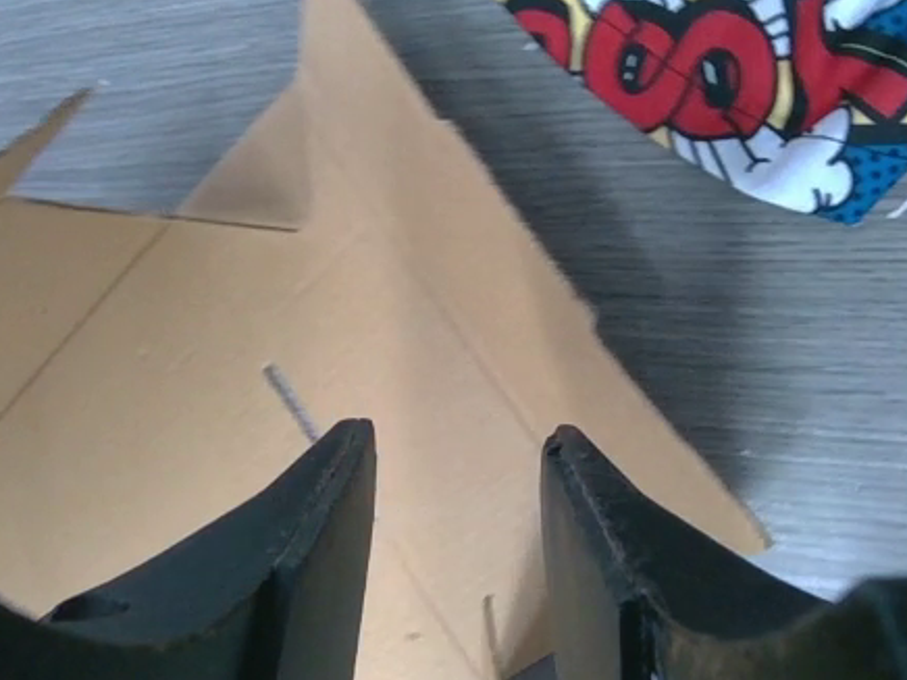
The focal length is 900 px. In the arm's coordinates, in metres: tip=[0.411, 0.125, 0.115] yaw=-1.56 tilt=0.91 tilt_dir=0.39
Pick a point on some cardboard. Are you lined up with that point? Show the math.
Cardboard: at (42, 375)
Spot straight below the gripper: (609, 387)
Error right in the picture ≈ -0.217 m
Error up in the picture ≈ -0.007 m
Picture right, in the arm's axes = (cos(yaw), sin(yaw)) = (cos(-1.56), sin(-1.56)) = (0.011, -1.000)
Picture up, in the arm's axes = (-sin(yaw), cos(yaw)) = (1.000, 0.011)
Move = error right * picture right + error up * picture up = -0.217 * (0.011, -1.000) + (-0.007) * (1.000, 0.011) = (-0.009, 0.217) m
New position = tip + move = (0.411, 0.125) + (-0.009, 0.217) = (0.402, 0.342) m
Distance to move = sqrt((-0.009)^2 + 0.217^2) = 0.217 m
Lined up (within 0.02 m)? 0.217 >= 0.02, so no
